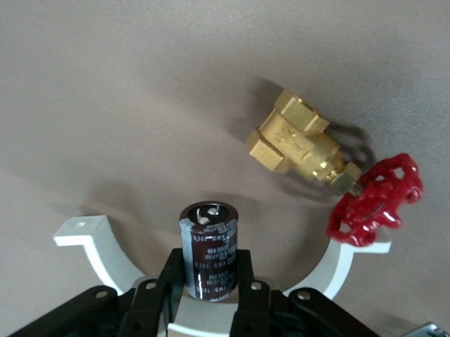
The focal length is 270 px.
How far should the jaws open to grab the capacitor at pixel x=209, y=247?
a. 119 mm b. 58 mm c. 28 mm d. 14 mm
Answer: c
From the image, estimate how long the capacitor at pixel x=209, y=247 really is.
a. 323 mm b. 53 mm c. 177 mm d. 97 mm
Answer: b
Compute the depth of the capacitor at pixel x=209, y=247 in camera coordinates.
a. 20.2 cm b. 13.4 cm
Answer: b
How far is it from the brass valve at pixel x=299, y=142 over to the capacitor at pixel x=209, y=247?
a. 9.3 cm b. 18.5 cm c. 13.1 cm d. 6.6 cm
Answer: d
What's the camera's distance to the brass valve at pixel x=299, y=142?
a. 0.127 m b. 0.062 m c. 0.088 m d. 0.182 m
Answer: a
